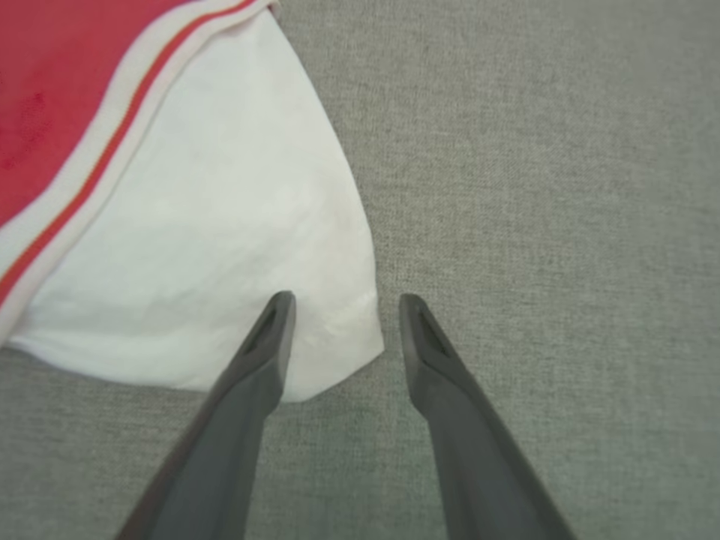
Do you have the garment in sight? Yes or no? Yes.
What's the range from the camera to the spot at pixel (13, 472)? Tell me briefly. 0.093 m.
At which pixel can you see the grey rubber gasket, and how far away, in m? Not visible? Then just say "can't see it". can't see it
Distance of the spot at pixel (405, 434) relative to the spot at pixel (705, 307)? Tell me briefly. Around 0.115 m.
